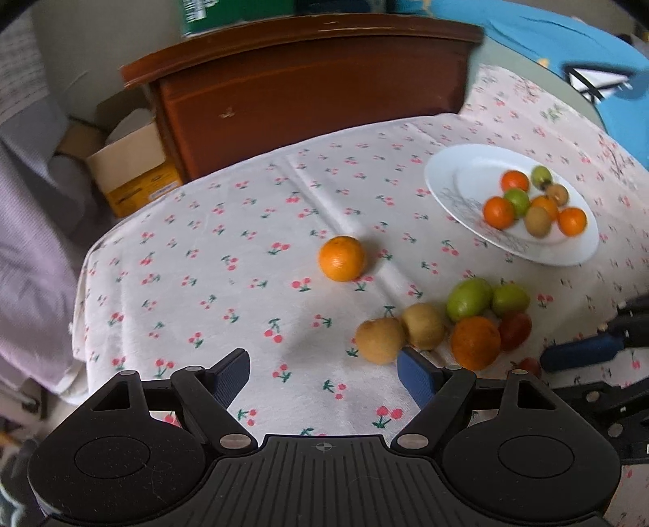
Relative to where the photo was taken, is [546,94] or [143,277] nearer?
[143,277]

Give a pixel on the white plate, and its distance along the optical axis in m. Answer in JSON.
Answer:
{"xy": [458, 170], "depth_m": 0.297}

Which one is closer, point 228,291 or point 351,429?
point 351,429

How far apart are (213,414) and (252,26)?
32.0cm

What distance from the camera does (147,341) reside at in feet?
0.636

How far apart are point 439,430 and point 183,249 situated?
0.256m

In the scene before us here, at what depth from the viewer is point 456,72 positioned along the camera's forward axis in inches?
14.20

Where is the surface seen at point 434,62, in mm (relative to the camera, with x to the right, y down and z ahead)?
(157, -316, 334)

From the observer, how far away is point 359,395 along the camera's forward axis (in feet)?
0.544

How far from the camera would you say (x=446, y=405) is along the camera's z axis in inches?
2.92

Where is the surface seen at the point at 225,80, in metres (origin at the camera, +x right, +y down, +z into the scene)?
(-0.106, -0.210, 0.257)

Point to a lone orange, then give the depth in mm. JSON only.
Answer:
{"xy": [343, 258], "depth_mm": 203}

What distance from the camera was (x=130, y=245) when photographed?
264 mm

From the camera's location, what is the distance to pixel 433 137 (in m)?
0.359

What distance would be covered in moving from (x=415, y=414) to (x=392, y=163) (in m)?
0.266

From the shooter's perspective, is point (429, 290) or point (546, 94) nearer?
point (429, 290)

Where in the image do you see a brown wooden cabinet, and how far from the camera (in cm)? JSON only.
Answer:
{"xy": [308, 89], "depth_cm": 30.6}

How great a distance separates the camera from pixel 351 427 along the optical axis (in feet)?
0.505

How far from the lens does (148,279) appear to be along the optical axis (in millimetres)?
235

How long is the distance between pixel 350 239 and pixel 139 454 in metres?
0.184

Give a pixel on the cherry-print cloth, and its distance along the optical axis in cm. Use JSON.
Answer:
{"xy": [227, 260], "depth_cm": 24.3}

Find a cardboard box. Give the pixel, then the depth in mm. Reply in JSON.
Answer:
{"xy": [130, 170], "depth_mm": 371}
